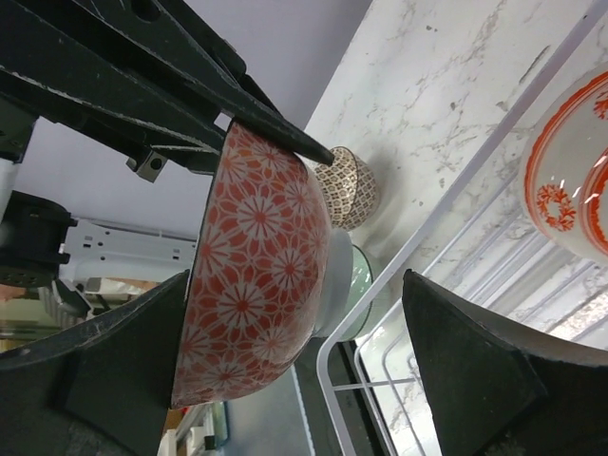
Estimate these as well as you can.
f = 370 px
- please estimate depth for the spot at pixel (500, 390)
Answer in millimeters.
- Approximately 76 mm.
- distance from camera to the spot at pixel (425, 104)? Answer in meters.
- I'd say 0.440 m.
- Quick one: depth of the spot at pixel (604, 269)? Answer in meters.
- Around 0.256 m.
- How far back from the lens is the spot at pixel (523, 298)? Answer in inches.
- Roughly 11.9 in from the viewpoint.
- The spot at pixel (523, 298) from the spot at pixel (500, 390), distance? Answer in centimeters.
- About 26.6 cm apart.
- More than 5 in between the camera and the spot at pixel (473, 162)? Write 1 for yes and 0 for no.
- 1
